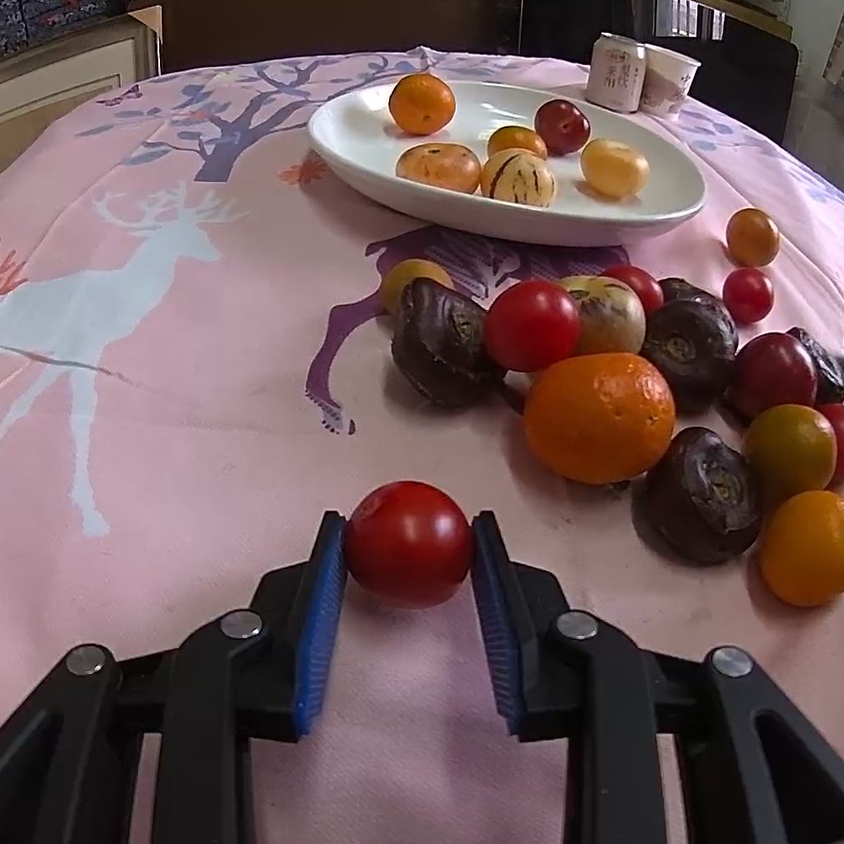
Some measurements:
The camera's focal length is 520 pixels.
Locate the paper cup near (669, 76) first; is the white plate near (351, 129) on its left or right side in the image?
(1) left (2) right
1
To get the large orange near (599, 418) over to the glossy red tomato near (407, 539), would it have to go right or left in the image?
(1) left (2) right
1
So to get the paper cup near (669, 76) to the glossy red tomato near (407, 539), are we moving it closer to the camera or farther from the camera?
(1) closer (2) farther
1
